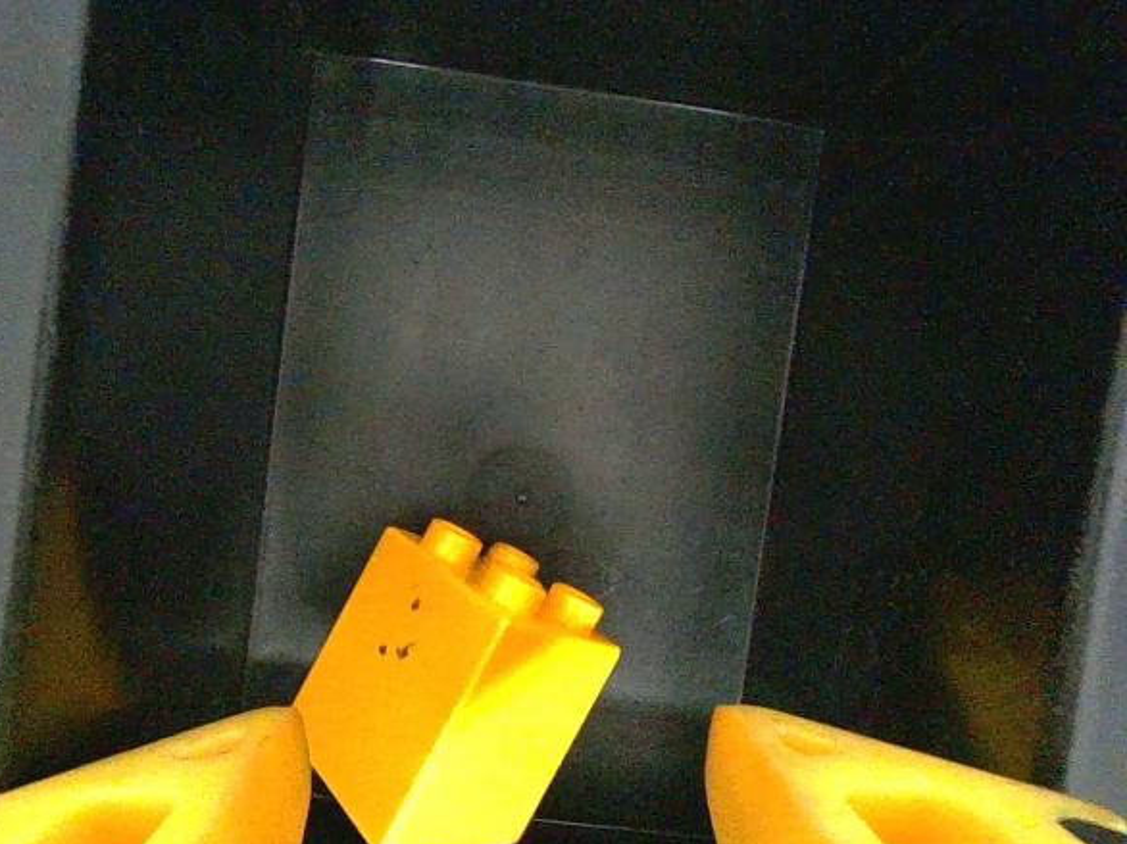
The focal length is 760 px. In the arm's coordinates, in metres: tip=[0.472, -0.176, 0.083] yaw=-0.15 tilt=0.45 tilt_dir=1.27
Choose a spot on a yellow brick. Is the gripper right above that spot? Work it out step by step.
Yellow brick: at (454, 693)
Going straight down, the gripper lands at: (497, 703)
Offset right in the picture ≈ -0.006 m
Offset up in the picture ≈ 0.002 m
Picture right, in the arm's axes = (cos(yaw), sin(yaw)) = (cos(-0.15), sin(-0.15)) = (0.989, -0.149)
Picture up, in the arm's axes = (-sin(yaw), cos(yaw)) = (0.149, 0.989)
Move = offset right × picture right + offset up × picture up = -0.006 × (0.989, -0.149) + 0.002 × (0.149, 0.989) = (-0.006, 0.003) m
Goal = tip + move = (0.472, -0.176) + (-0.006, 0.003) = (0.466, -0.173) m
Length of the move = √((-0.006)² + 0.003²) = 0.007 m
Lined up (within 0.02 m)? 0.007 < 0.02, so yes
